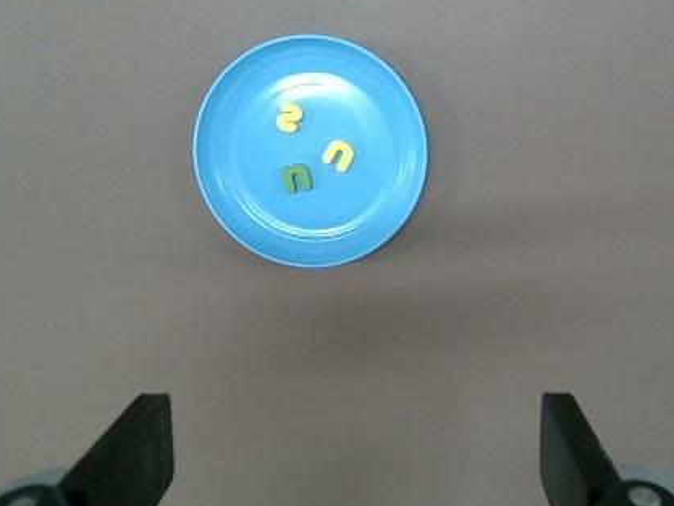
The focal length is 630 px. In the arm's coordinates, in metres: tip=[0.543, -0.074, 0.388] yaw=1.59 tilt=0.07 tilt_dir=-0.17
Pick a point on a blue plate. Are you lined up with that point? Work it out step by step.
Blue plate: at (307, 147)
Spot straight below the gripper: (392, 172)
Offset right in the image ≈ -0.073 m
Offset up in the image ≈ 0.022 m
Image right, in the arm's axes = (cos(yaw), sin(yaw)) = (cos(1.59), sin(1.59)) = (-0.019, 1.000)
Image up, in the arm's axes = (-sin(yaw), cos(yaw)) = (-1.000, -0.019)
Move = offset right × image right + offset up × image up = -0.073 × (-0.019, 1.000) + 0.022 × (-1.000, -0.019) = (-0.021, -0.073) m
New position = tip + move = (0.543, -0.074) + (-0.021, -0.073) = (0.522, -0.147) m
Length of the move = √((-0.021)² + (-0.073)²) = 0.076 m
Lined up (within 0.02 m)? 0.076 ≥ 0.02, so no
